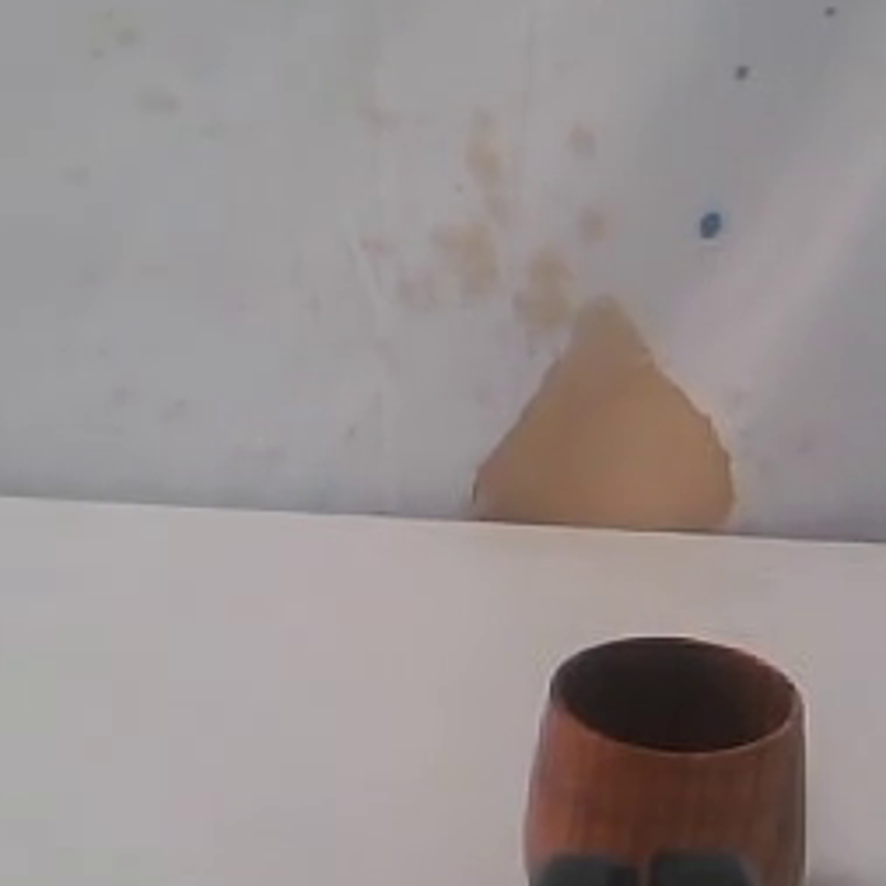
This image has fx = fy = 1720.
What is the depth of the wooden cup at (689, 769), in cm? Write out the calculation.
Actual size ≈ 6.8 cm
Edges: (540, 744), (802, 789)
Size in pixels = √((802 − 540)² + (789 − 744)²) = 266 px
Depth = focal length × actual size ÷ size in pixels = 1720 × 6.8 ÷ 266 = 44.0 cm
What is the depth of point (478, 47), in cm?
68.5
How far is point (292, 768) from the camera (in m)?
0.550
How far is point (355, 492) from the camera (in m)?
0.758
